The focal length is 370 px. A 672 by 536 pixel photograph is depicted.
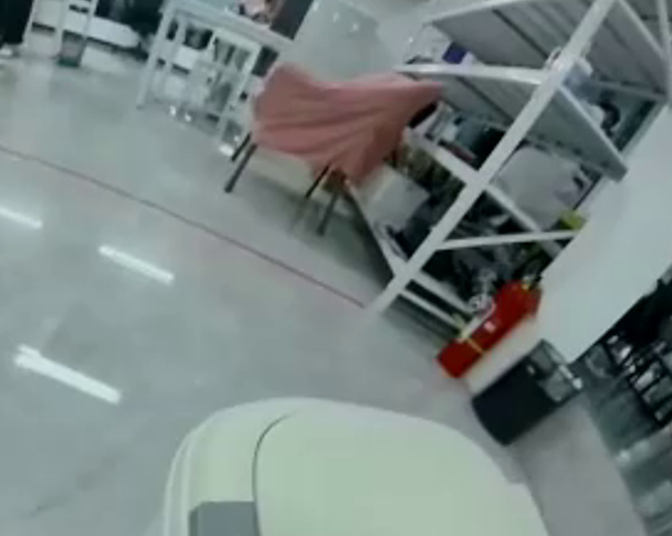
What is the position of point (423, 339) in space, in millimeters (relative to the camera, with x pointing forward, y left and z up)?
(1569, -363, -279)

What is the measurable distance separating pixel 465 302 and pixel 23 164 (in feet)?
5.67

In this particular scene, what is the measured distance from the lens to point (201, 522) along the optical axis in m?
0.12

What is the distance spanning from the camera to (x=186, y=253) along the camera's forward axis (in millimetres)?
1041

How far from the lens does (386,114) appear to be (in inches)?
66.28

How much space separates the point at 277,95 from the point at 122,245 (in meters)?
1.03

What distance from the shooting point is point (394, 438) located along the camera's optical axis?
0.747 feet

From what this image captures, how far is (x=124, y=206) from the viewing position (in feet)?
3.53

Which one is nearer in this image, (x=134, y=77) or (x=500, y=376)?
(x=500, y=376)

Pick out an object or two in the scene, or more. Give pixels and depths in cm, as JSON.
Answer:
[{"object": "trash bin", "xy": [366, 500], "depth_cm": 17.3}]

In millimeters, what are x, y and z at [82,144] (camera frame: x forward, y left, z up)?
(1316, 966, 567)

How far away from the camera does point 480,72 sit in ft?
5.42

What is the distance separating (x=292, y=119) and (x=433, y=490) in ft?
5.42

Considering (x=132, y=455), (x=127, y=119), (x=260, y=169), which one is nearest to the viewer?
(x=132, y=455)

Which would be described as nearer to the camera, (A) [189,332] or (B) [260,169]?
(A) [189,332]

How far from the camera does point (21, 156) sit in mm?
998

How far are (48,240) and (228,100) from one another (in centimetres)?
257.6

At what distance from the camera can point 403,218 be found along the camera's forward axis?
2.20 m
